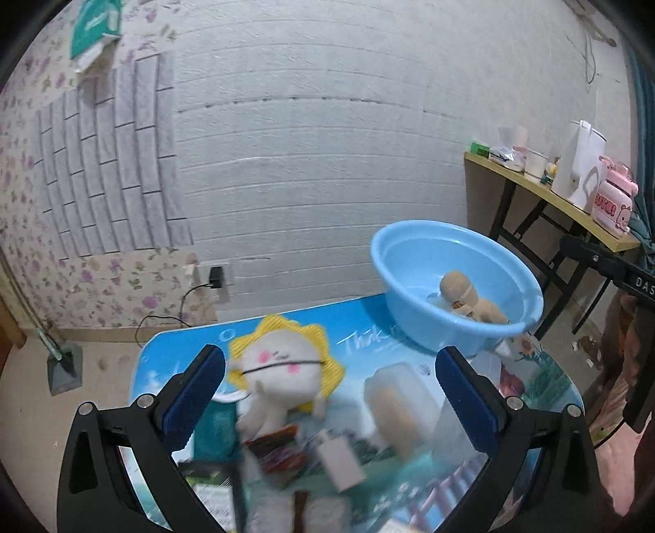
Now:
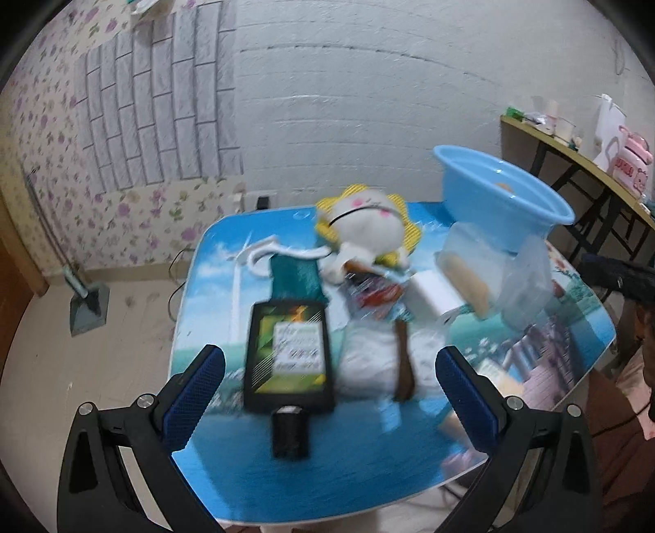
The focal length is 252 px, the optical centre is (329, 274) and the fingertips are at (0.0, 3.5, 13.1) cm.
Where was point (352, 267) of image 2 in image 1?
[255, 442]
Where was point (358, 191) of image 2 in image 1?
[272, 330]
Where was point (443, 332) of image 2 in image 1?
[343, 502]
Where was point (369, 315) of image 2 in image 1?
[275, 480]
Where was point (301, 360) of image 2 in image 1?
[218, 517]
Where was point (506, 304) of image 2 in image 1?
[439, 443]
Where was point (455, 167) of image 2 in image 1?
[388, 278]
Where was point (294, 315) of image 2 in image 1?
[209, 479]
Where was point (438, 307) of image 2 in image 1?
[338, 483]
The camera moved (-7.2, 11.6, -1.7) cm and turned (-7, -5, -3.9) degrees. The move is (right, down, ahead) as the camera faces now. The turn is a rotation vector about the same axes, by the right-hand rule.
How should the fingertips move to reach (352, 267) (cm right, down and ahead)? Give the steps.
In image 1: (255, 442)
Lens distortion: too large to triangulate
Depth by eye ≈ 19.9 cm
Right of the camera = (x - centre x) · depth / focal length = (352 - 329) · 19.9 / 252 = 1.8 cm
Down from the camera = (y - centre y) · depth / focal length = (267 - 274) · 19.9 / 252 = -0.6 cm
Offset = (right, down, depth) - fingertips = (1.8, -0.6, 19.9) - (0.0, 3.5, 13.1) = (1.8, -4.1, 6.8) cm
Between the fingers? no
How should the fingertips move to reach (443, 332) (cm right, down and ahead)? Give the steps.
In image 1: (343, 502)
Lens distortion: too large to triangulate
Depth by eye ≈ 17.0 cm
Right of the camera ≈ 8.5 cm
Down from the camera ≈ 4.3 cm
Offset = (right, down, depth) - fingertips = (8.5, 4.3, 17.0) - (0.0, 3.5, 13.1) = (8.5, 0.8, 3.9) cm
Between the fingers? no
